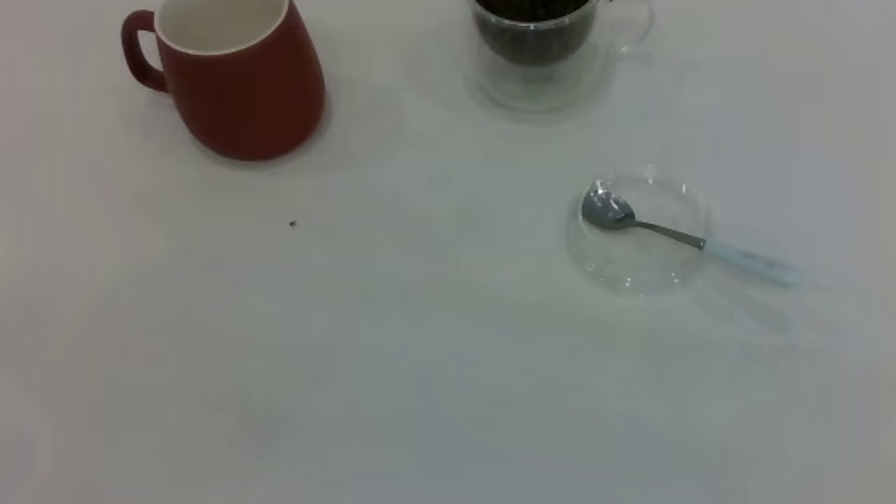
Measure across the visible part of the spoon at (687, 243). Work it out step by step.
Real size ~ 13.0 cm
Edge pixels: (584, 200), (789, 286)
Size in the image = sqrt((789 - 584)**2 + (286 - 200)**2) = 222 px
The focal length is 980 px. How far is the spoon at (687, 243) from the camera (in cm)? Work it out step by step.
Distance = focal length * real size / size in the image = 980 * 13.0 / 222 = 57.4 cm
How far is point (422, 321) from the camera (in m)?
0.556
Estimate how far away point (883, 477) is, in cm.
49.9
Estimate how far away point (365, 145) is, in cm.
62.4
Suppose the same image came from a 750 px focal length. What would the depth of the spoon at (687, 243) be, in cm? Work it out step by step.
Distance = focal length * real size / size in the image = 750 * 13.0 / 222 = 43.9 cm
